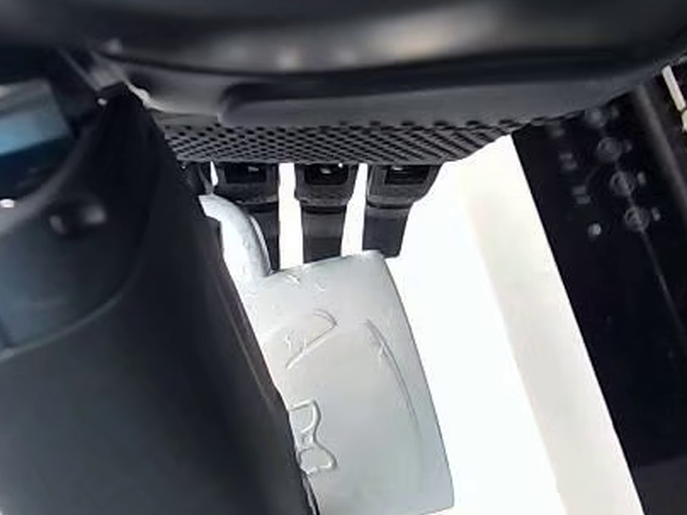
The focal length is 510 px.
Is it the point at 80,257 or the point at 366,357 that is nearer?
the point at 80,257

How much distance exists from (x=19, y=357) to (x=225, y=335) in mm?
25

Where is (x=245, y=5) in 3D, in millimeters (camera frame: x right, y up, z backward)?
(-9, 23, -46)

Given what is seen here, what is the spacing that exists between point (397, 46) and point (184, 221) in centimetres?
3.2

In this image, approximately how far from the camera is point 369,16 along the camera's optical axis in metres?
0.05

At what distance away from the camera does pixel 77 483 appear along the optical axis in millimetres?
58

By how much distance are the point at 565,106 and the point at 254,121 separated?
0.04 metres

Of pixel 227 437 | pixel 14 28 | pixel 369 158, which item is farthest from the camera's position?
pixel 369 158

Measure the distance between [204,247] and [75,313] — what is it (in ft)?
0.06

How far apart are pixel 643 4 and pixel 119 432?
0.07 m

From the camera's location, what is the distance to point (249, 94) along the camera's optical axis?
0.06 metres

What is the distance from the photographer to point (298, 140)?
0.10m

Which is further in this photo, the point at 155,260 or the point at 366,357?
the point at 366,357

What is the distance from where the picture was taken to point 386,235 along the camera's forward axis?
164mm

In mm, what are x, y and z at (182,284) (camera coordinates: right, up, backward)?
(-20, -3, -61)

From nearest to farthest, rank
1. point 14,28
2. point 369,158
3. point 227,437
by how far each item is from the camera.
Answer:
point 14,28 < point 227,437 < point 369,158

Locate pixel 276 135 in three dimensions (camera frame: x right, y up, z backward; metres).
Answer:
(-0.011, 0.020, -0.083)

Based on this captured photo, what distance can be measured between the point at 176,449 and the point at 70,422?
13mm

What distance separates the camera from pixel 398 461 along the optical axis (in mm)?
137

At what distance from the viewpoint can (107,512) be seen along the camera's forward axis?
6.1 cm

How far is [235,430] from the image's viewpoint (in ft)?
0.23

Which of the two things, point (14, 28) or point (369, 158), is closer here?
point (14, 28)

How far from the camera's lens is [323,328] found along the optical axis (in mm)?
137
